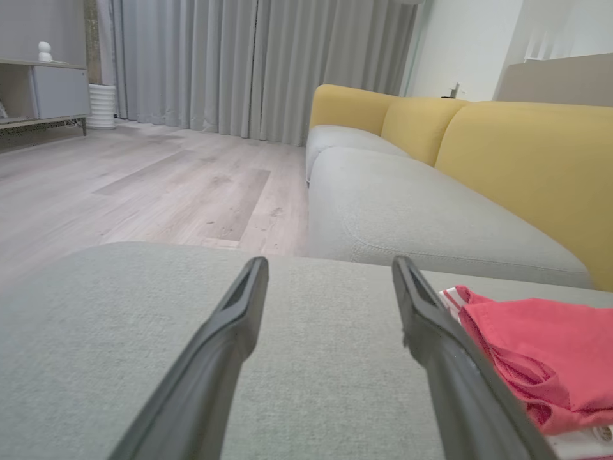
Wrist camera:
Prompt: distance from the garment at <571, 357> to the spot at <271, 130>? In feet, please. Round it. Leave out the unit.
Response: 12

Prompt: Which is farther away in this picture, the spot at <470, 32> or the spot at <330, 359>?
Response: spot at <470, 32>

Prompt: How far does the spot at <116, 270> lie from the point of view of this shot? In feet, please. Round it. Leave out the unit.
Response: 1

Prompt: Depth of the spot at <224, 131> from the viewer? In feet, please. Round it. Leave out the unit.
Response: 11

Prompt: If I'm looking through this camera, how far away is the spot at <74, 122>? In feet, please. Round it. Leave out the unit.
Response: 9

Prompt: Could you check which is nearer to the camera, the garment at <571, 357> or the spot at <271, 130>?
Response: garment at <571, 357>

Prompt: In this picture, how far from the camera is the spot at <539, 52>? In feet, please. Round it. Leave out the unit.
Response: 5

